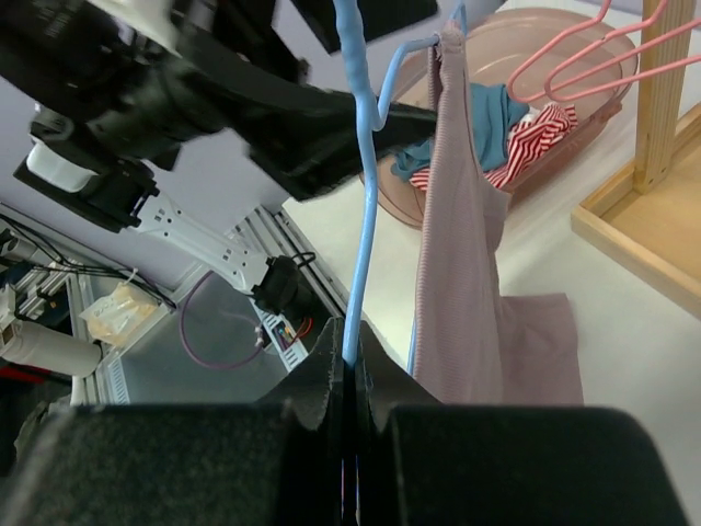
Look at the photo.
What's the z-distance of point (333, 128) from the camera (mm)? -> 209 mm
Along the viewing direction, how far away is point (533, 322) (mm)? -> 580 mm
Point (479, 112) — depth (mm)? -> 667 mm
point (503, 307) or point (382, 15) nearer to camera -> point (382, 15)
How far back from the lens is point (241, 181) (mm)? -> 910 mm
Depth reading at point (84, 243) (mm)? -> 807 mm
